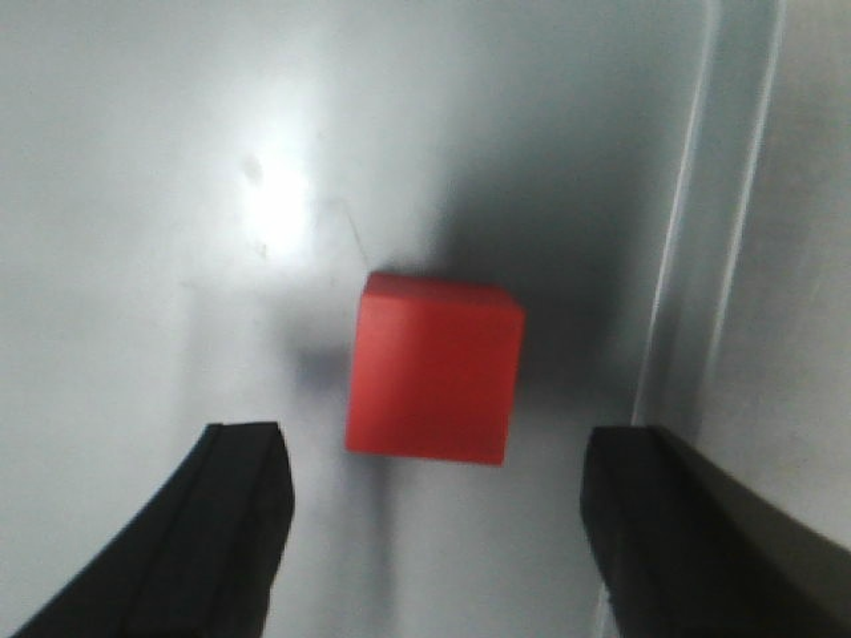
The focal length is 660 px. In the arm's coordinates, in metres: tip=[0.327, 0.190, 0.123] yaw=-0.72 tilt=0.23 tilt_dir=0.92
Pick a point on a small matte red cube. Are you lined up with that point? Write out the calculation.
Small matte red cube: at (439, 342)
Spot straight below the gripper: (426, 435)
Error right in the picture ≈ 0.003 m
Error up in the picture ≈ 0.020 m
Picture right, in the arm's axes = (cos(yaw), sin(yaw)) = (cos(-0.72), sin(-0.72)) = (0.752, -0.659)
Picture up, in the arm's axes = (-sin(yaw), cos(yaw)) = (0.659, 0.752)
Move = error right · picture right + error up · picture up = 0.003 · (0.752, -0.659) + 0.020 · (0.659, 0.752) = (0.015, 0.013) m
Target = tip + move = (0.327, 0.190) + (0.015, 0.013) = (0.342, 0.203) m
Length of the move = √(0.015² + 0.013²) = 0.01985 m
Lined up (within 0.02 m)? 0.01985 < 0.02, so yes
